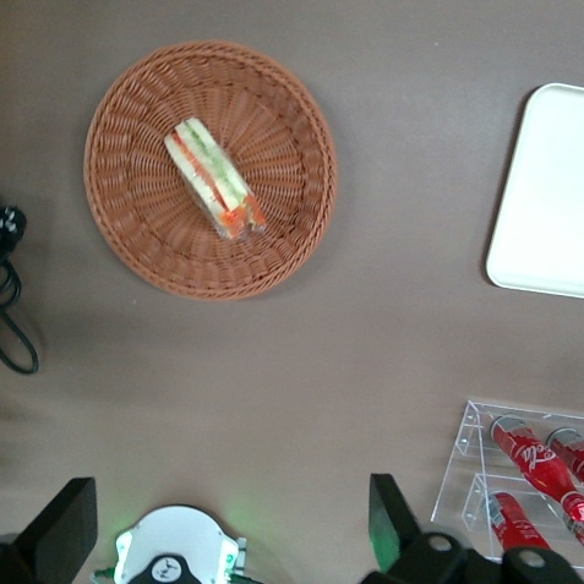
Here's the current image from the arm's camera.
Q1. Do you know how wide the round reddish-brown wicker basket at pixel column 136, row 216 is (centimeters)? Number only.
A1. 29.0

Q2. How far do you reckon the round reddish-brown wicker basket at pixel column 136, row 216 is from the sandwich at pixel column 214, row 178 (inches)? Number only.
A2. 4.6

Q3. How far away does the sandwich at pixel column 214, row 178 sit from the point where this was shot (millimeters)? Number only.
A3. 542

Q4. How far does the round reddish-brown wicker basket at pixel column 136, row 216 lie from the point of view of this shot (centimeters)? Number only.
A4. 58.2

